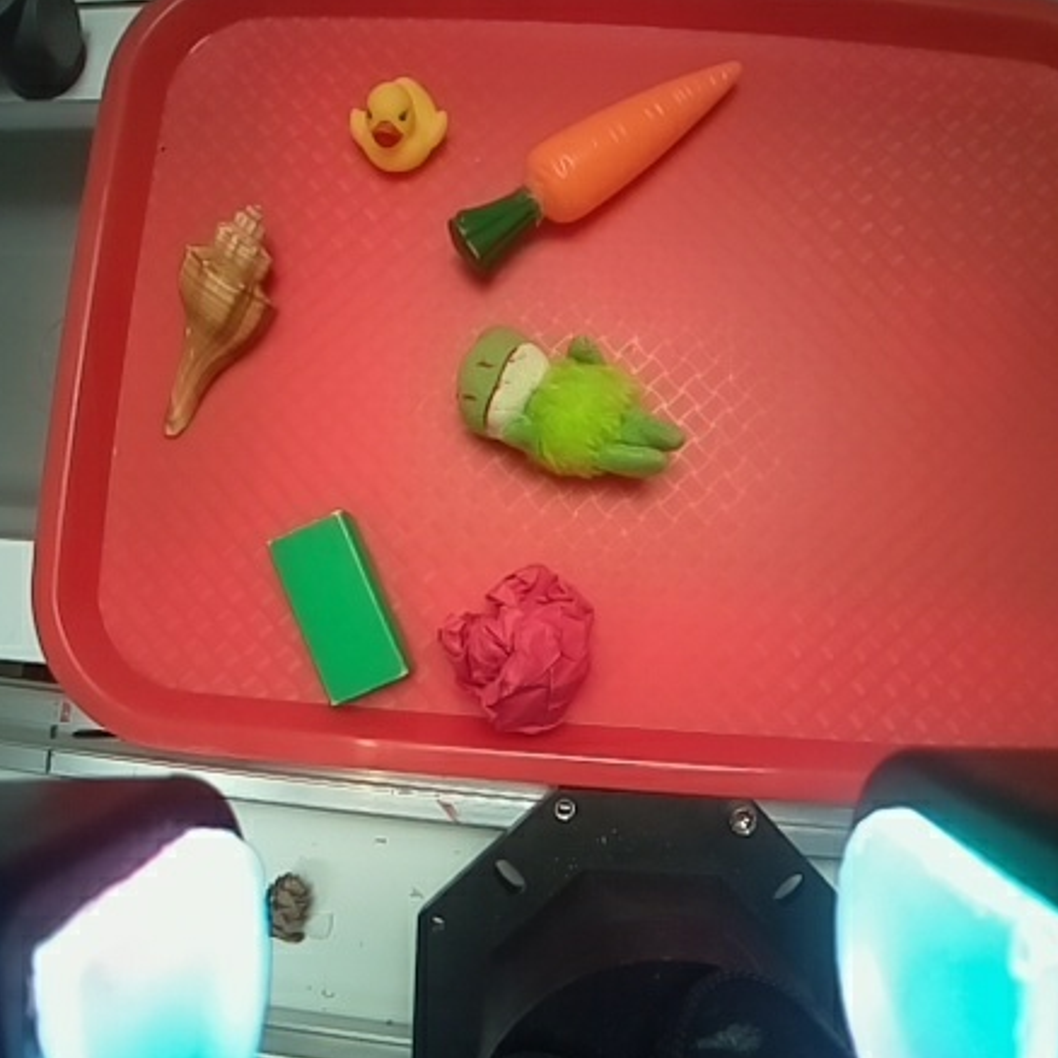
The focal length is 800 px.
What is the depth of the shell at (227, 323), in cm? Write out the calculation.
Real size ~ 2.7 cm
Endpoints: (185, 319), (262, 327)
Apparent size = sqrt((262 - 185)**2 + (327 - 319)**2) = 77 px
Depth = focal length * real size / apparent size = 800 * 2.7 / 77 = 28.1 cm
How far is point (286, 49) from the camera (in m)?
0.31
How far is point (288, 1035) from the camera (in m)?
0.28
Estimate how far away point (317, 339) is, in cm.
29.7
